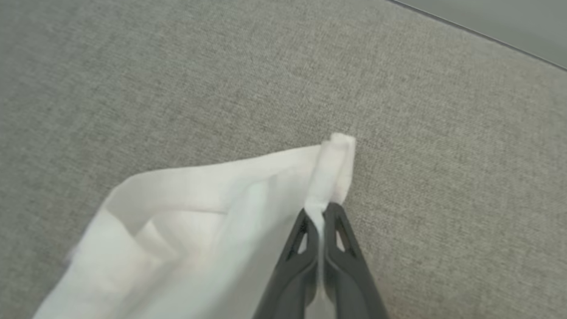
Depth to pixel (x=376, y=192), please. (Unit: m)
Roughly 0.129 m.
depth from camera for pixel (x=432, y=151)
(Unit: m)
Roughly 0.134 m.
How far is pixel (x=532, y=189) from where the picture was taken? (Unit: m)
Roughly 0.129 m.
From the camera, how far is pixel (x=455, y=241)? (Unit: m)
Roughly 0.124 m.
